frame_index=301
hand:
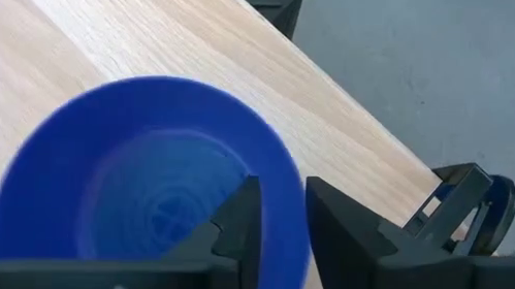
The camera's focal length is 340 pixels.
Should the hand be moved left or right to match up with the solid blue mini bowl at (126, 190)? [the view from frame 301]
left
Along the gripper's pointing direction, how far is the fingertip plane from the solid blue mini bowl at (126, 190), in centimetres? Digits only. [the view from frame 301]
3.1
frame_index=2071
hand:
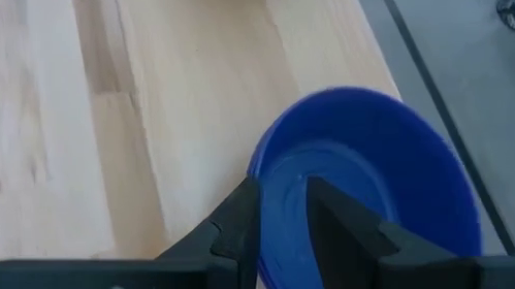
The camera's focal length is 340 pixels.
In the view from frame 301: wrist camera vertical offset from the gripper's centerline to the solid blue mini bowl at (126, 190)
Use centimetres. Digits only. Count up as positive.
-2.0
